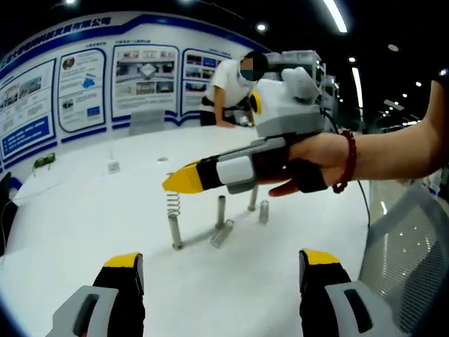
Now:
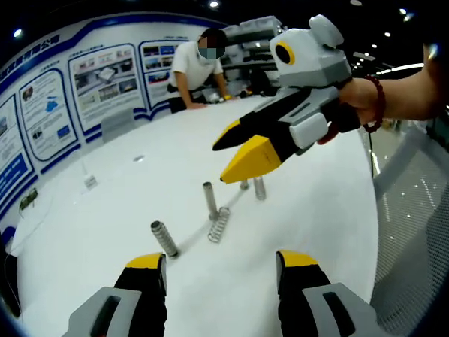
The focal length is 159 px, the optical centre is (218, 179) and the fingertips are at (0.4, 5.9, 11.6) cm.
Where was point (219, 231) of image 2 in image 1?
[221, 238]
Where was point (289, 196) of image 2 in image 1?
[287, 226]
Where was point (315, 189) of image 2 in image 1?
[311, 225]
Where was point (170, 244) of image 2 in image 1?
[177, 236]
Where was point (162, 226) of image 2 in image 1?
[176, 219]
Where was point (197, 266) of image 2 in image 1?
[196, 261]
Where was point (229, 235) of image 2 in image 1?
[228, 243]
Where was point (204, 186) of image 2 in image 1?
[219, 198]
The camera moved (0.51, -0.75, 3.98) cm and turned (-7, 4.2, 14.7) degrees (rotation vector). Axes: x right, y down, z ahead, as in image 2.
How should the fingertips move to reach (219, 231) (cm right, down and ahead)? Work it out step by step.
Match in image 1: (221, 238)
Lens distortion: too large to triangulate
Estimated depth ≈ 19.6 cm
Right of the camera ≈ 0.2 cm
Down from the camera ≈ 6.7 cm
Offset = (right, down, depth) − fingertips = (0.2, 6.7, 19.6) − (0.4, 5.9, 11.6) = (-0.2, 0.8, 8.0) cm
Is that point where the fingertips would close? no
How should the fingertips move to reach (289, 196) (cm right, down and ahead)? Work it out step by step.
Match in image 1: (287, 226)
Lens distortion: too large to triangulate
Estimated depth ≈ 23.3 cm
Right of the camera ≈ 11.3 cm
Down from the camera ≈ 2.8 cm
Offset = (right, down, depth) − fingertips = (11.3, 2.8, 23.3) − (0.4, 5.9, 11.6) = (10.9, -3.1, 11.7) cm
Is that point where the fingertips would close? no
